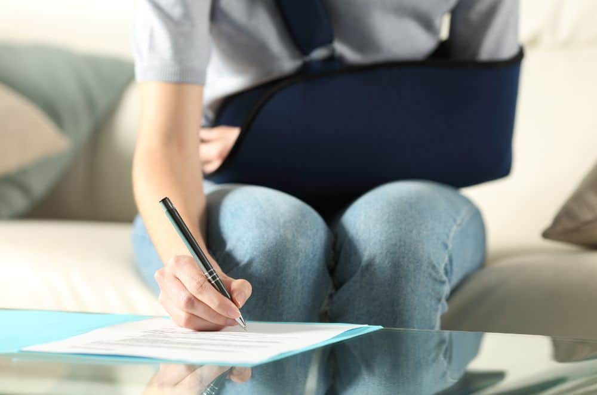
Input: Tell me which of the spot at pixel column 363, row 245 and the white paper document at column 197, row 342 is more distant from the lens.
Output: the spot at pixel column 363, row 245
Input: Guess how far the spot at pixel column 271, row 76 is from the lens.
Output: 4.6 ft
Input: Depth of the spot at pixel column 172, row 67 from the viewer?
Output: 4.2 ft
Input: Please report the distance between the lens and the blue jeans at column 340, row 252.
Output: 4.0 ft
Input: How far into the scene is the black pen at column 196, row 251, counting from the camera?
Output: 3.5 ft
